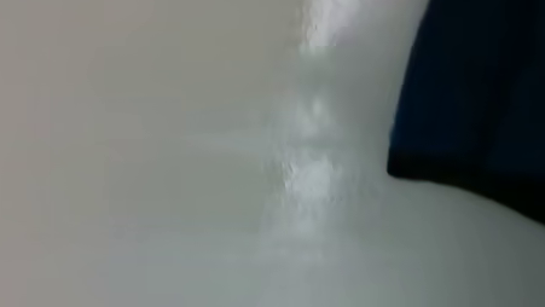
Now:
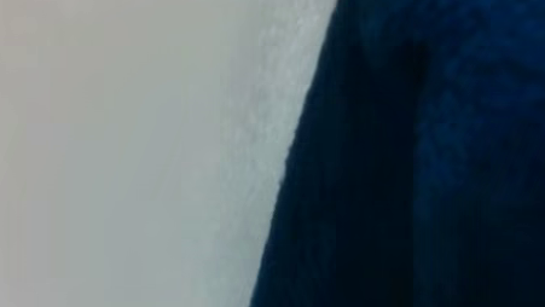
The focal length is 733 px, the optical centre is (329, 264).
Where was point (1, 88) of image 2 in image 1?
out of view
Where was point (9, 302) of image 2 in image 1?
[263, 16]
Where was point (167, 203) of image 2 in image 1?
out of view
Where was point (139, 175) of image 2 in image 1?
out of view
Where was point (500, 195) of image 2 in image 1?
out of view
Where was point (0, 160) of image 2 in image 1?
out of view
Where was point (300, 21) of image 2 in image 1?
out of view
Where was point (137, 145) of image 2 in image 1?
out of view
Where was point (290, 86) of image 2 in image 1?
out of view
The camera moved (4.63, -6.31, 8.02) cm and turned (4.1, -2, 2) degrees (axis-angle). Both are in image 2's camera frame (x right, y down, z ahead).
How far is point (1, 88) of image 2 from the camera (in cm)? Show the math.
In image 1: out of view, so can't triangulate
Estimated depth: about 12.7 cm
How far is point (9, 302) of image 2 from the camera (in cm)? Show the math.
In image 1: (263, 16)
Lens distortion: small
Without the rotation = (263, 16) rotated by (-4.1, 2, -2) degrees = (282, 76)
Shift in x = 282 - 9 = 273 px
Pixels from centre = 282 - 329 = -47 px
Depth = (focal length * move right - pixels from centre * move ahead) / shift = (733 * 4.63 - (-47) * 8.02) / 273 = (3393.79 - (-376.94)) / 273 = 3770.73 / 273 = 13.8 cm
